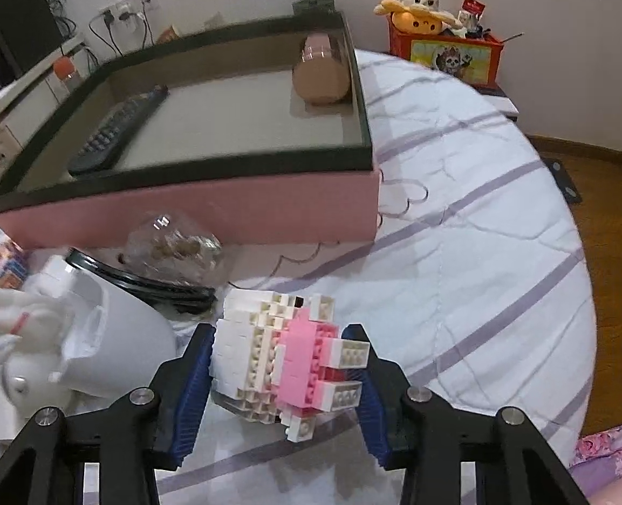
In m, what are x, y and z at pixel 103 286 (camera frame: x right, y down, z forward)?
(-0.087, 0.015, 0.121)

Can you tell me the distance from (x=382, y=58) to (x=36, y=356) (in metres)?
0.379

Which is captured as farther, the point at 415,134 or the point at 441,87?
the point at 441,87

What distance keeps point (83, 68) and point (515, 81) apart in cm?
168.2

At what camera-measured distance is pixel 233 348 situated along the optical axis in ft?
0.319

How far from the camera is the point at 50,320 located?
0.392 feet

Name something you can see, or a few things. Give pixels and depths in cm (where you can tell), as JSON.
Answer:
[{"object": "white plastic appliance", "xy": [106, 339], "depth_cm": 10.7}, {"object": "clear glass globe", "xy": [176, 248]}]

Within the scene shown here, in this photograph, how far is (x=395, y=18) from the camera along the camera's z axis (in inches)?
28.26

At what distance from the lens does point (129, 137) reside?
0.255 m

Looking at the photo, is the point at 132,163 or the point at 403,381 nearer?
the point at 403,381

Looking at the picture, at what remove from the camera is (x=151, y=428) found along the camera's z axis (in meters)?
0.066

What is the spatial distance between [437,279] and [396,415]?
93 mm

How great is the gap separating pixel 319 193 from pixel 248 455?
116mm

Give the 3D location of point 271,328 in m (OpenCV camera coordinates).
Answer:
(-0.012, 0.023, 0.097)

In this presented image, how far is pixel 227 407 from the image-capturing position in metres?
0.102

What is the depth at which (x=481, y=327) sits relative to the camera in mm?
137

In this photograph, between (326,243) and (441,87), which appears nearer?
(326,243)

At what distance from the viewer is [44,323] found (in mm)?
116
